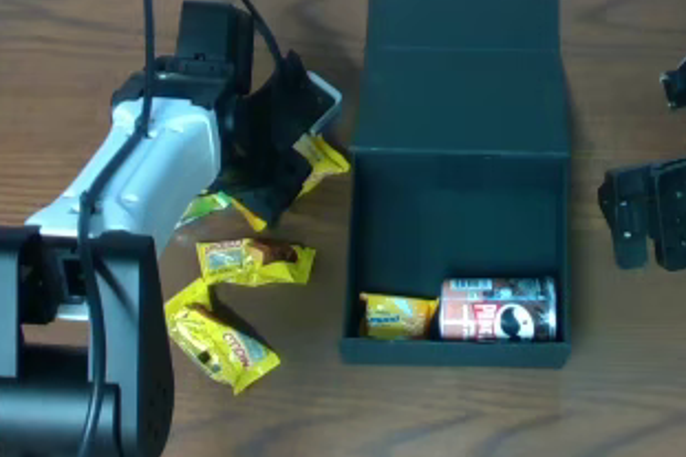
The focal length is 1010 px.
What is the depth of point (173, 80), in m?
0.699
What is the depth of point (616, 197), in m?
0.629
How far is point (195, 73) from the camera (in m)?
0.751
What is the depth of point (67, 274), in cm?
53.6
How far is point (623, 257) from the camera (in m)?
0.648
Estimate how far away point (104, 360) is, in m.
0.511
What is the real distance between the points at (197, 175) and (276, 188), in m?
0.204
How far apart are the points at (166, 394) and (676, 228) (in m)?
0.318
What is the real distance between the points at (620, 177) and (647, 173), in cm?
1.7
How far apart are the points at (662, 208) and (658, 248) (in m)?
0.028
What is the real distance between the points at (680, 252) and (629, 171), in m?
0.060
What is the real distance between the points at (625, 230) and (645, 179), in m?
0.034
